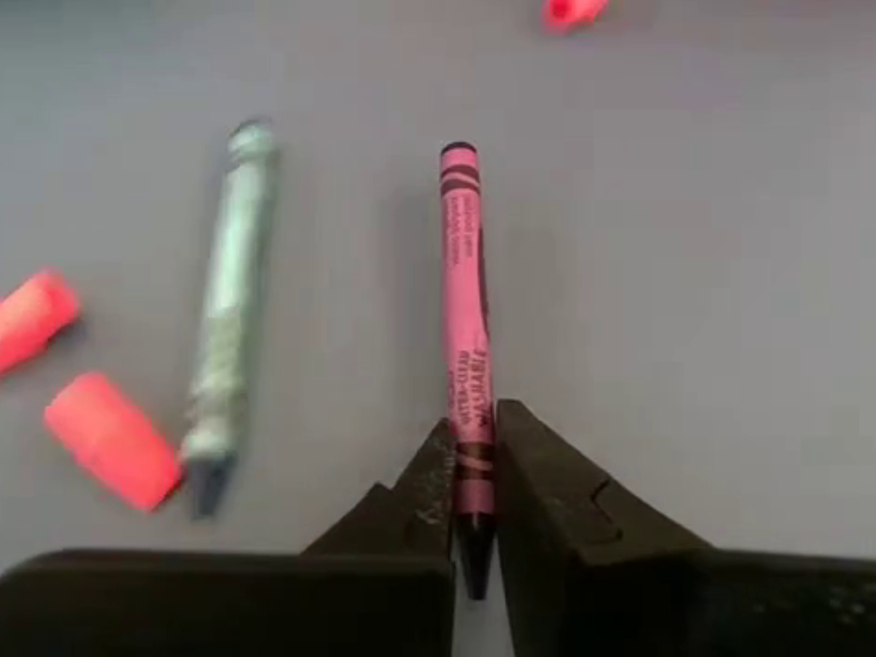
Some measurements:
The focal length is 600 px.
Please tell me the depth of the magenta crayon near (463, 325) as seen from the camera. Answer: The estimated depth of the magenta crayon near (463, 325) from the camera is 11.2 centimetres.
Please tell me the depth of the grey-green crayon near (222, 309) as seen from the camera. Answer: The estimated depth of the grey-green crayon near (222, 309) from the camera is 12.6 centimetres.
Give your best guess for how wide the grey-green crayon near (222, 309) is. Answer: Measured across, the grey-green crayon near (222, 309) comes to 1.2 centimetres.
